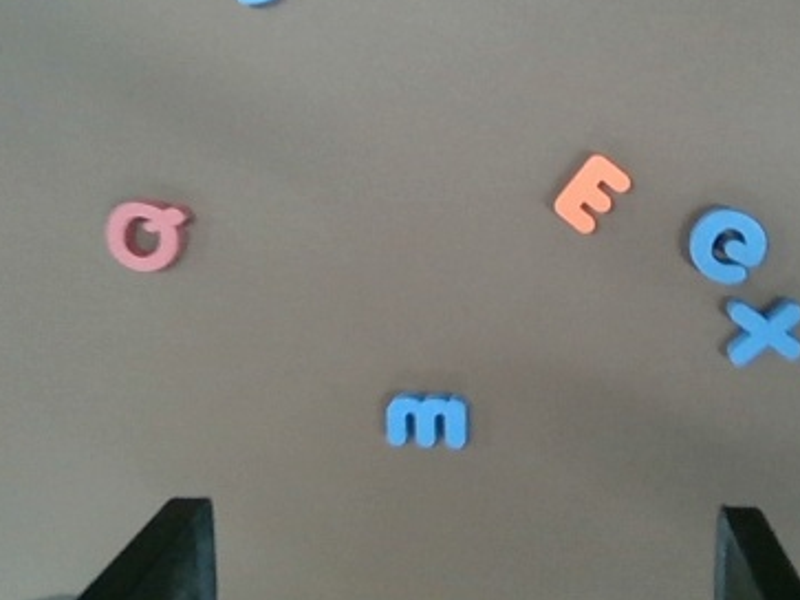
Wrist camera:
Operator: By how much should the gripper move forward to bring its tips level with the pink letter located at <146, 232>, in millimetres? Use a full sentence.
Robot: Moving straight along its axis, the tool tip reaches the level of the pink letter located at <146, 232> after 230 mm.
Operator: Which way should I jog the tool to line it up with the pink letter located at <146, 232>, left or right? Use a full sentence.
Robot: The pink letter located at <146, 232> lies to the gripper's left.
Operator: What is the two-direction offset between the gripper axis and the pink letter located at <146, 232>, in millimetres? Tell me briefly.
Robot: Move the gripper 162 mm left and 38 mm up.
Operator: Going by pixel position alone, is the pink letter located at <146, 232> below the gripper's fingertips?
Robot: No.
